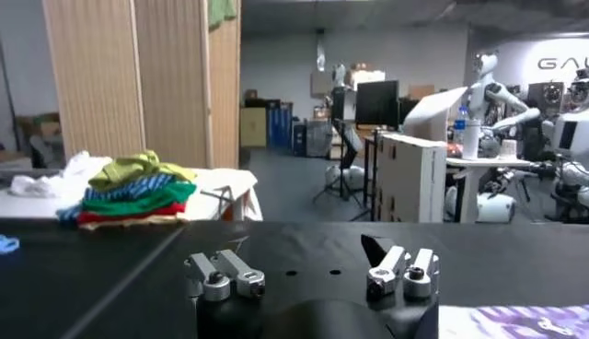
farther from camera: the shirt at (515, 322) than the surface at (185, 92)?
Nope.
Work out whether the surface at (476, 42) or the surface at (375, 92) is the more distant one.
The surface at (476, 42).
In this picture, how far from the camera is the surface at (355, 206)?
323 cm.
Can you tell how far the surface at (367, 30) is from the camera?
673 cm.
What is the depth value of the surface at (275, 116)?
756 cm.
